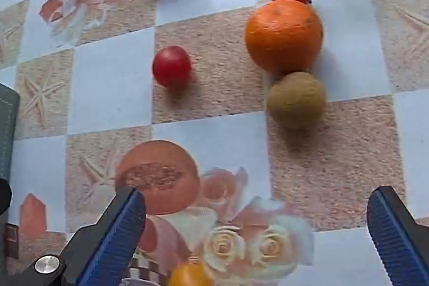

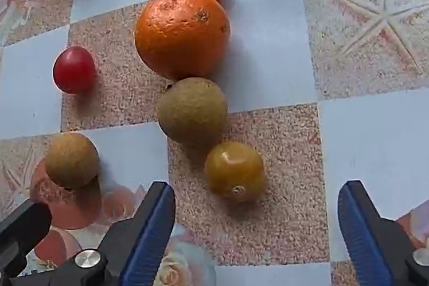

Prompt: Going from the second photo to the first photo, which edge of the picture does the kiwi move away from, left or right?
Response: left

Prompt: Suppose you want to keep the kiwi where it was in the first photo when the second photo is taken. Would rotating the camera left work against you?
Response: no

